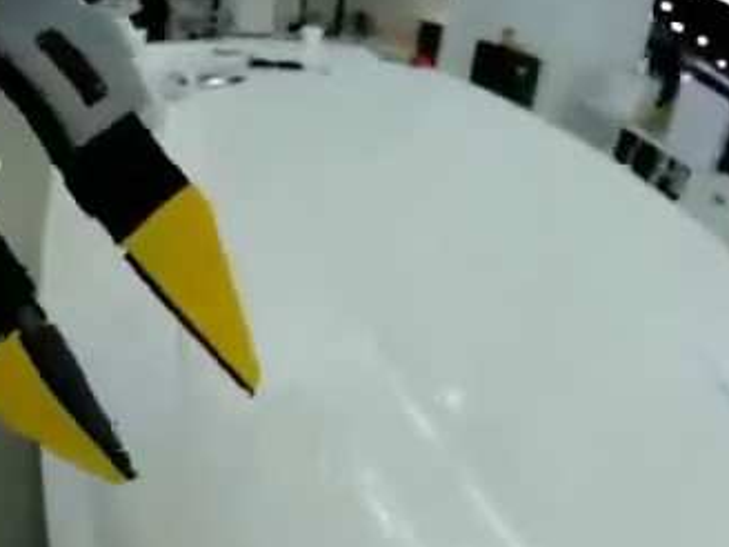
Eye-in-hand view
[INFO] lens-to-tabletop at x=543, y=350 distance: 35 centimetres.
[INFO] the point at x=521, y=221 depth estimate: 55 centimetres.
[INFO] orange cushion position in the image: No orange cushion in view.
